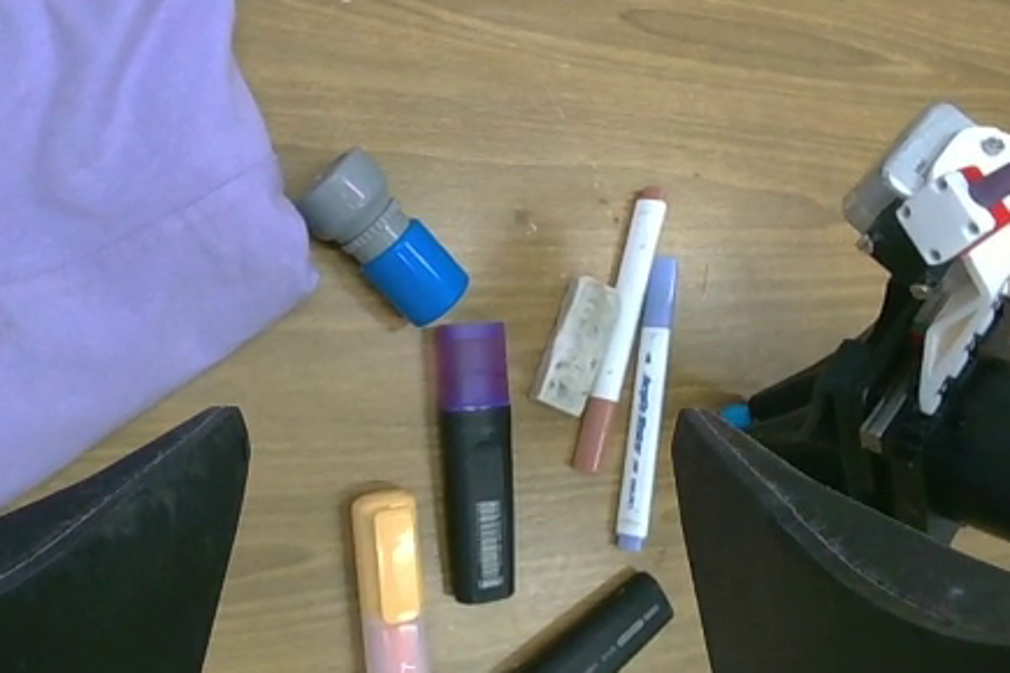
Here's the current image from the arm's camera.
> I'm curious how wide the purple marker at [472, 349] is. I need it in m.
0.025 metres
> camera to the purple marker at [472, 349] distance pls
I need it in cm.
33.9 centimetres
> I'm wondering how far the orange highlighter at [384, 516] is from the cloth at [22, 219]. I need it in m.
0.152 metres
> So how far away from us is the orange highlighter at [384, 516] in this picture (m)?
0.321 metres
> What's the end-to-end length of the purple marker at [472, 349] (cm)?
10.4 centimetres
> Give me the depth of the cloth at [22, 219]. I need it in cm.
26.6 centimetres
